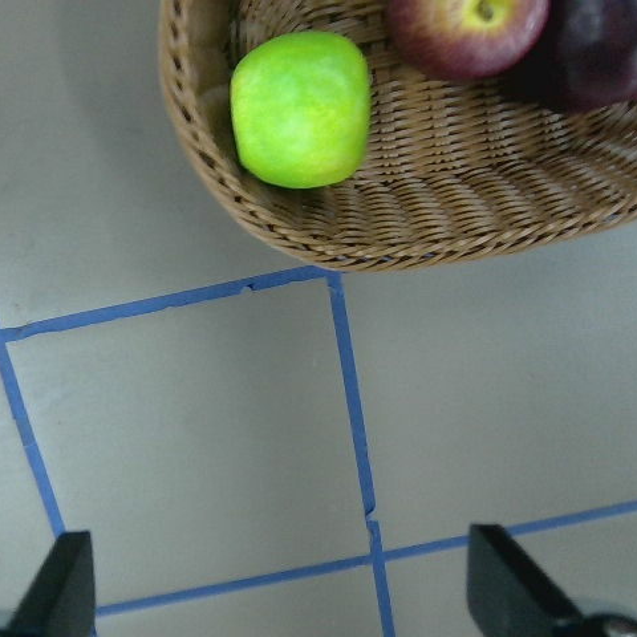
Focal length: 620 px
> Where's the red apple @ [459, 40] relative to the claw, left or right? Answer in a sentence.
In the photo, the red apple @ [459, 40] is found to the right of the gripper.
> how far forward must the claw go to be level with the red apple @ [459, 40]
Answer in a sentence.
The remaining forward travel before the fingers are even with the red apple @ [459, 40] is 17.1 cm.
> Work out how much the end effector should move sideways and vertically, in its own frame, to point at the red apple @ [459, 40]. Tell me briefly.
Shift 10.3 cm right and 18.0 cm up.
